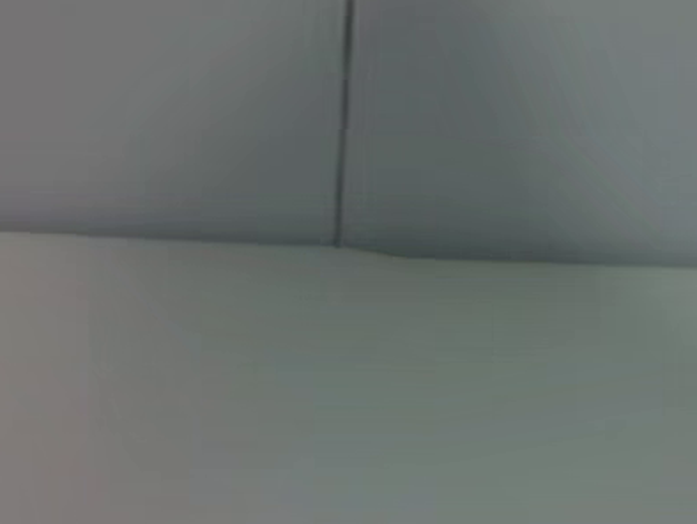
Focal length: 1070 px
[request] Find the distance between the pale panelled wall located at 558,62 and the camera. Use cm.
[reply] about 89.8 cm
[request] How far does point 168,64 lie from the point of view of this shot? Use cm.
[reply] about 86.6 cm
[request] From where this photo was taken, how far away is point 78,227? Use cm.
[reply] about 89.0 cm
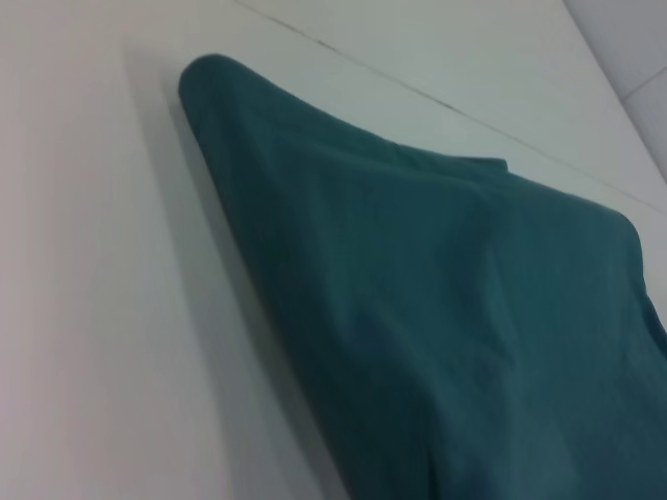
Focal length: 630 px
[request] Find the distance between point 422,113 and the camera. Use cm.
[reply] about 40.6 cm
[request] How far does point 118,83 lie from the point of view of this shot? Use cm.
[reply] about 23.4 cm
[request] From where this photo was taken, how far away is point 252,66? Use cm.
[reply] about 30.0 cm
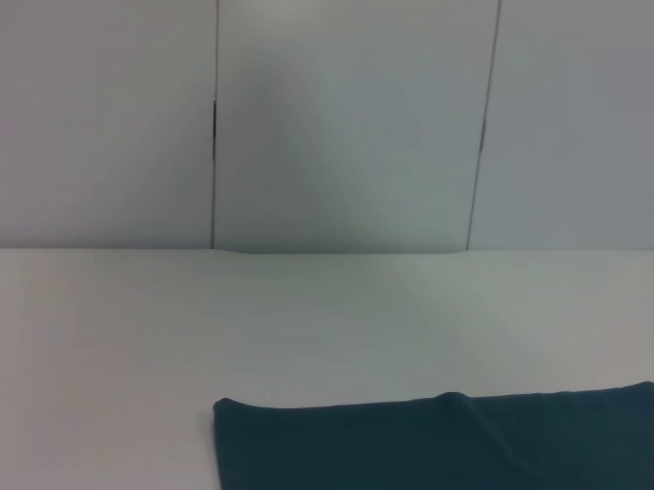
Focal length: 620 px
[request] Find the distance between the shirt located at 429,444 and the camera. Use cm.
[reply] about 44.2 cm
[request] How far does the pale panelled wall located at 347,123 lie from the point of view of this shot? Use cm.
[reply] about 89.0 cm
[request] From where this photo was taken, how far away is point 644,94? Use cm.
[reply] about 100.4 cm
